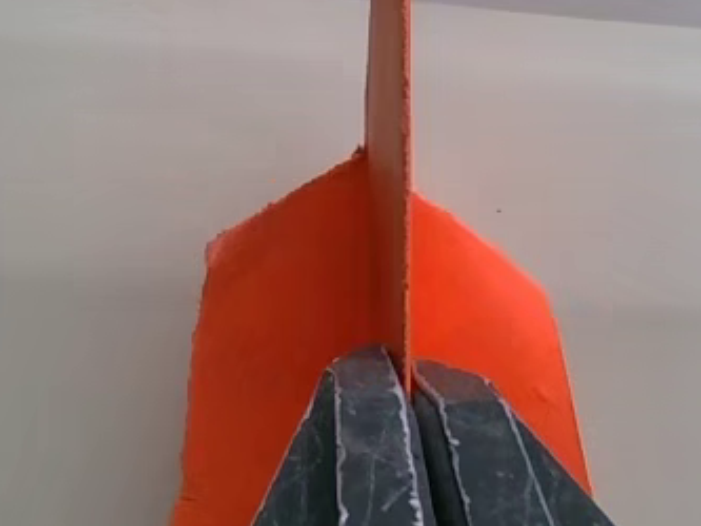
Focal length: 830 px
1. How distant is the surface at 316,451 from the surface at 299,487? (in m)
0.004 m
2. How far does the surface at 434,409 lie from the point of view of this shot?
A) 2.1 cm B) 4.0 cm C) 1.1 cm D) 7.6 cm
D
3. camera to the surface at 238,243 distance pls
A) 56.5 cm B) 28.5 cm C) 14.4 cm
C
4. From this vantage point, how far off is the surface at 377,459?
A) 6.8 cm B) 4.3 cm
A
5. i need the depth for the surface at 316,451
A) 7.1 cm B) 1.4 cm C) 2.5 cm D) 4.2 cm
A
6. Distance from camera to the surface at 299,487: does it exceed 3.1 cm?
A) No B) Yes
B
